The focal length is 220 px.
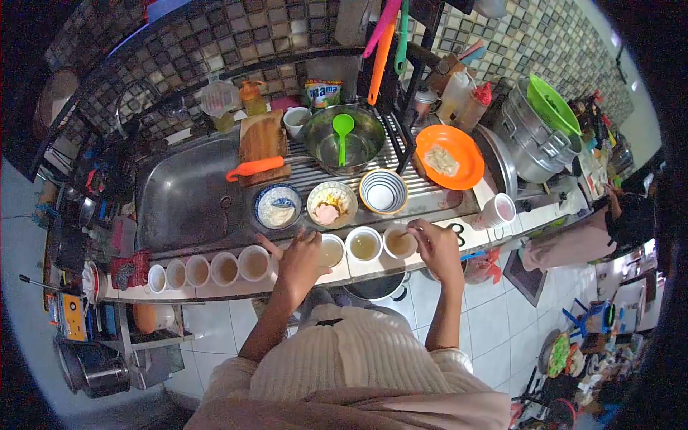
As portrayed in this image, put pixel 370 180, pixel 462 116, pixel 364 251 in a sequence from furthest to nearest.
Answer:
pixel 462 116 > pixel 370 180 > pixel 364 251

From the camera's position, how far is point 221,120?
2.009 feet

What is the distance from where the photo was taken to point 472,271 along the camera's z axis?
1225 millimetres

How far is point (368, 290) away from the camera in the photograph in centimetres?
120.9

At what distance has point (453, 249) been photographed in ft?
1.006

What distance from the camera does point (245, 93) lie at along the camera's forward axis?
54.3 centimetres

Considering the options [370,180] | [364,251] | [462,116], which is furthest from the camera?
[462,116]

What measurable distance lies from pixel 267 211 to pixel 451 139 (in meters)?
0.560

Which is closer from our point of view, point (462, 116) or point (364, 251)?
point (364, 251)

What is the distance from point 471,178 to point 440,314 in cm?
41.2

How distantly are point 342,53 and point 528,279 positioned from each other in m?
1.947

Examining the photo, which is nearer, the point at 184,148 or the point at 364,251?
the point at 364,251

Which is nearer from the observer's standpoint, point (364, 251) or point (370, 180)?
point (364, 251)

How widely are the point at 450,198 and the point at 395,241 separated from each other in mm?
232

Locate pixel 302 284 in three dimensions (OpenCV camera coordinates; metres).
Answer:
(-0.048, 0.091, 0.309)

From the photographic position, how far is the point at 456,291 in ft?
1.037

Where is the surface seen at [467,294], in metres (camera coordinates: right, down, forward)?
(0.907, 0.498, 1.252)

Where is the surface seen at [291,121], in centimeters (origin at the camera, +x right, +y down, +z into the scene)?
(-12.0, -27.2, 54.5)

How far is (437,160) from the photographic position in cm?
56.9

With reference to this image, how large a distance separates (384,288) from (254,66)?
1183mm

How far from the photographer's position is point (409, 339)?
10.69 inches

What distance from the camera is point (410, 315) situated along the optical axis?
1305mm

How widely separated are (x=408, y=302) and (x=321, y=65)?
131.4cm
